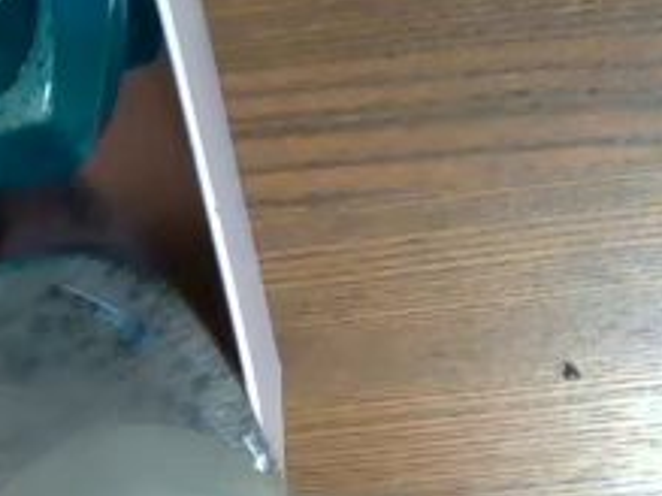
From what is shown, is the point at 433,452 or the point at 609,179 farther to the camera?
the point at 433,452

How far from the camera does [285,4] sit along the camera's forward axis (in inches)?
9.71

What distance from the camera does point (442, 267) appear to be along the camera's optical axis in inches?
10.73

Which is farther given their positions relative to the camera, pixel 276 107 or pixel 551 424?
pixel 551 424

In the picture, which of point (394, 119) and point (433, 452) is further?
point (433, 452)

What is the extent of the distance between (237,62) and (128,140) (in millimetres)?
35

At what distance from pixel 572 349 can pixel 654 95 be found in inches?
2.84

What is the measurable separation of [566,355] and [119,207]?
131 mm

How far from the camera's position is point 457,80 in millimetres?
256

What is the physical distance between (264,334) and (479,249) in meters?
0.06

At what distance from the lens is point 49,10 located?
11.7cm

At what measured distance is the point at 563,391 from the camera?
0.29 m

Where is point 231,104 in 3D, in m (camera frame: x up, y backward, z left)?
(0.037, -0.253, 0.026)

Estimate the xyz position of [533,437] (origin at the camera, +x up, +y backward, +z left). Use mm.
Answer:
(-54, -291, -57)

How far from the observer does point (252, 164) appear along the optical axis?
25.9 centimetres

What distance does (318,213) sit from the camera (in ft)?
0.87

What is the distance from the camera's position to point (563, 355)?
0.930ft

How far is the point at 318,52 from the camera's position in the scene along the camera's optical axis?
0.25 meters

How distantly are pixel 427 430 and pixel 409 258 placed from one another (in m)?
0.05

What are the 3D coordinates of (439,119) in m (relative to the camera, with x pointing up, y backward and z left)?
(0.033, -0.259, -0.027)
